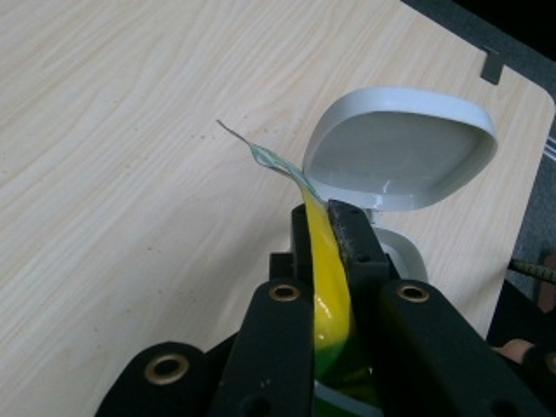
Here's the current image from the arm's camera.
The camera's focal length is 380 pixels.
estimated depth of the spot at column 513, row 228 ... 33.5 cm
depth reading for the spot at column 496, row 117 ... 38.0 cm
real distance the spot at column 496, row 117 to the spot at column 509, row 172 ... 6.4 cm
proximity winner the spot at column 383, row 152 vs the spot at column 509, row 172 ... The spot at column 383, row 152
the spot at column 25, row 86 distance from lens ... 30.6 cm
line length the spot at column 513, row 228 to the spot at column 513, row 212 ... 1.6 cm
